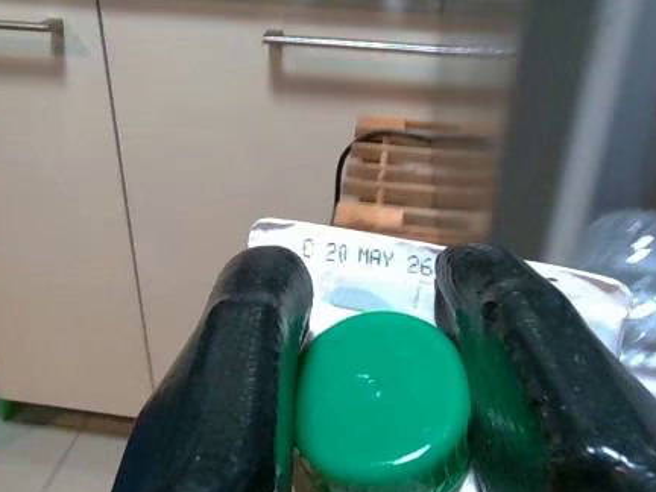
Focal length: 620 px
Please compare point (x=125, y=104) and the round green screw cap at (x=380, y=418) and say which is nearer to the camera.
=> Looking at point (x=125, y=104) and the round green screw cap at (x=380, y=418), what sits nearer the lens is the round green screw cap at (x=380, y=418).
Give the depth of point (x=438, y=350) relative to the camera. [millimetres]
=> Relative to the camera, point (x=438, y=350) sits at a depth of 87 millimetres.
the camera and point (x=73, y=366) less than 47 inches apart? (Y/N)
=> Y.
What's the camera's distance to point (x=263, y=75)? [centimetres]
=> From where the picture was taken, point (x=263, y=75) is about 65 centimetres away.
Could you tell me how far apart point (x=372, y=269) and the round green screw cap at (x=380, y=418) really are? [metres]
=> The segment joining point (x=372, y=269) and the round green screw cap at (x=380, y=418) has a length of 0.04 metres.
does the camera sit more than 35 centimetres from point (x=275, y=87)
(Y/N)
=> Y.
